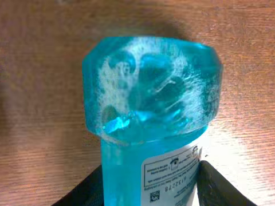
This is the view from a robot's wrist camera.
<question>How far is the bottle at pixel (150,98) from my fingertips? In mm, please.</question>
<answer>47 mm</answer>
